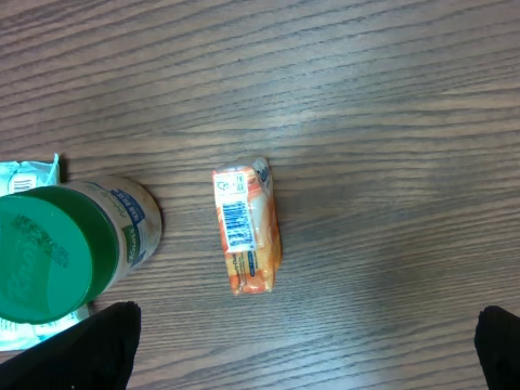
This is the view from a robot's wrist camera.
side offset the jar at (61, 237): Left 11.9 cm
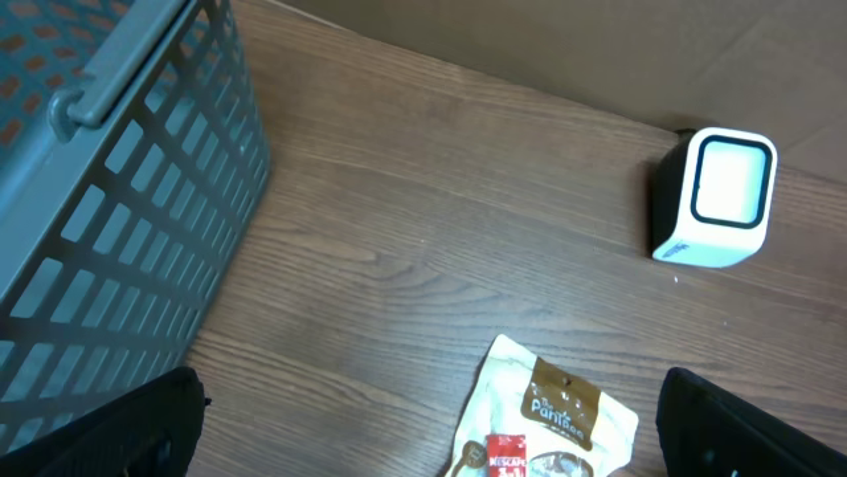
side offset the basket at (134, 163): Left 14.5 cm
